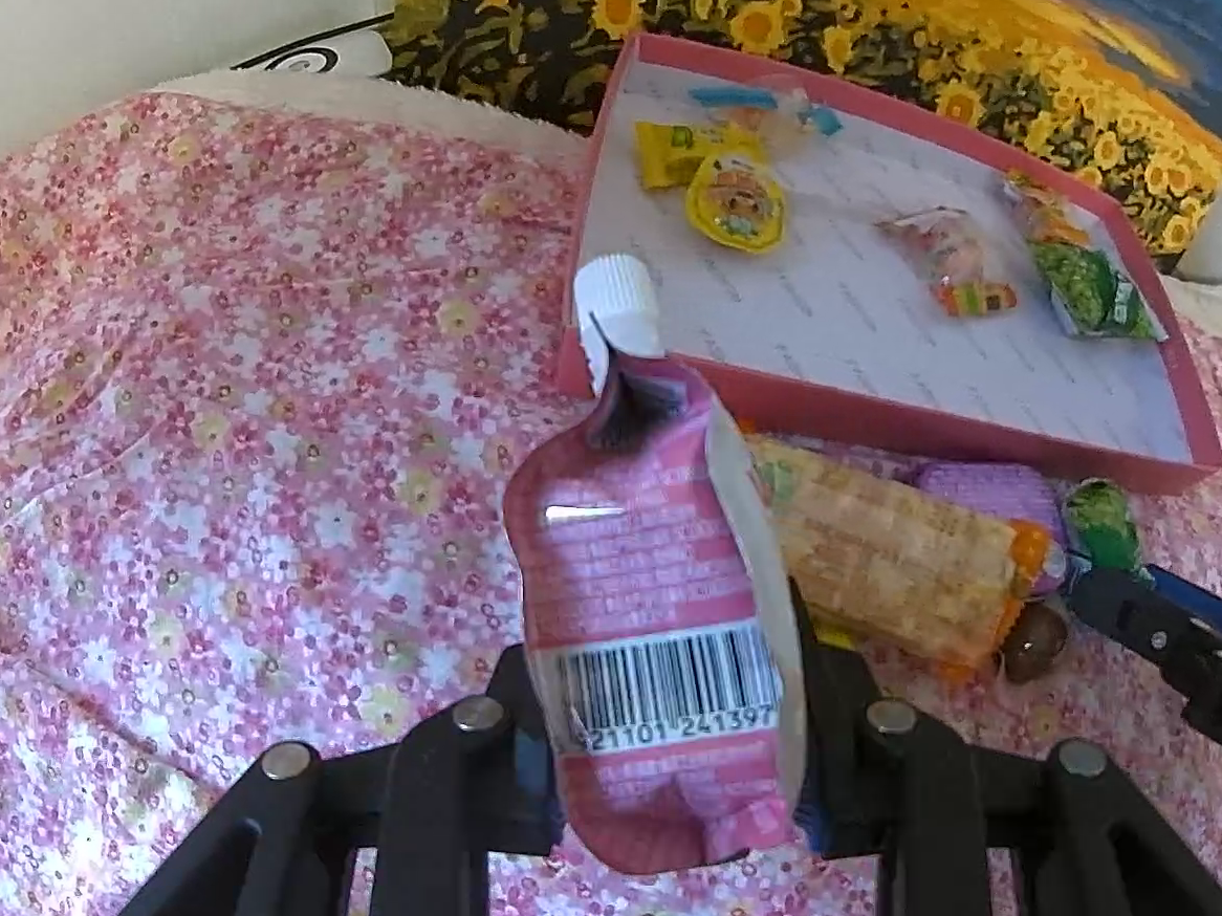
1. Would the pink jelly pouch at pixel (640, 551) go between two walls 10 millimeters apart? Answer yes or no.
no
